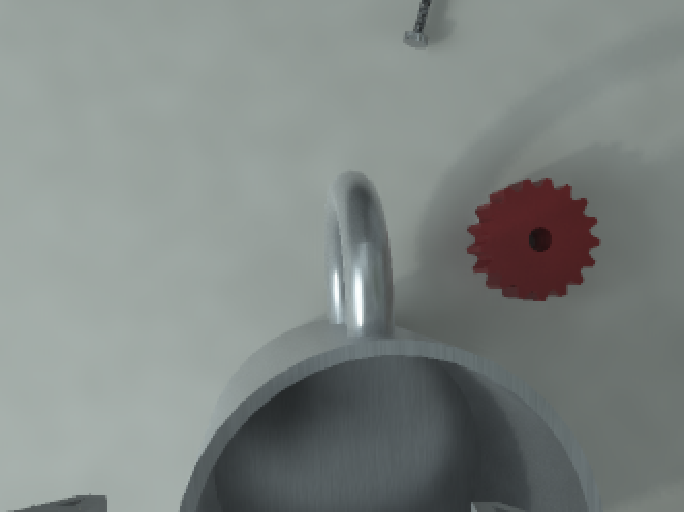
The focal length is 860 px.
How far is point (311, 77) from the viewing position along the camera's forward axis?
0.253 m

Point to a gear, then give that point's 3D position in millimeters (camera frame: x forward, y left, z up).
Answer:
(550, 240), at (244, -59, 4)

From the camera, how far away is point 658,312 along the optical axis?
0.261 m

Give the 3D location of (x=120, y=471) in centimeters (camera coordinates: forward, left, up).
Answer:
(24.5, 6.4, -6.2)

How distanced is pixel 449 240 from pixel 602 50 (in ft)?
0.240

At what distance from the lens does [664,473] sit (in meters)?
0.260

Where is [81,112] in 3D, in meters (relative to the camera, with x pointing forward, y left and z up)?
(0.247, 0.073, 0.040)

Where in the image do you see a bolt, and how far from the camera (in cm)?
(418,32), 25.2 cm

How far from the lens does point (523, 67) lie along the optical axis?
0.851ft

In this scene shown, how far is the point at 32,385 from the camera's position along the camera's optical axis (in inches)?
9.58

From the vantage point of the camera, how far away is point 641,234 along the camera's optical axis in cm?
26.2

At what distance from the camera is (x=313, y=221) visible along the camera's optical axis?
25.2 cm

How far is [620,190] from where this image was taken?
0.857ft
